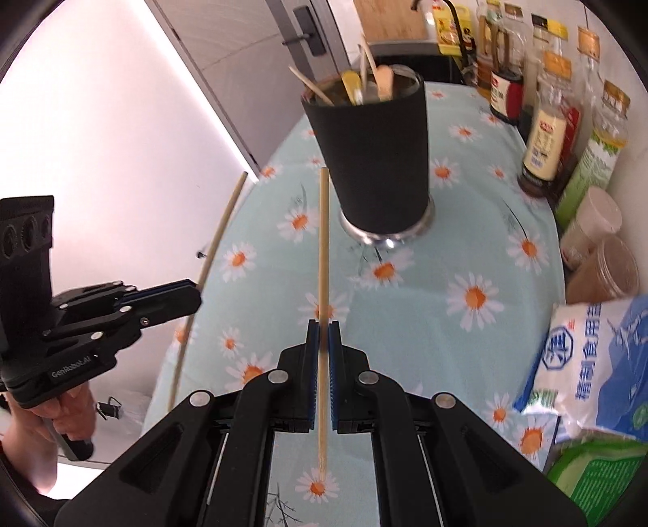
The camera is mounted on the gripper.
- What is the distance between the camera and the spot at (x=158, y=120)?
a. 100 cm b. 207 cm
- a
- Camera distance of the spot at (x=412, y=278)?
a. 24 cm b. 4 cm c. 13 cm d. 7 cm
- a
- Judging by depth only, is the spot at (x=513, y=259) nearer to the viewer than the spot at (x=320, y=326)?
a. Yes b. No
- b
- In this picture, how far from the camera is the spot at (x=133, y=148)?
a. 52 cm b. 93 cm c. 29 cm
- b
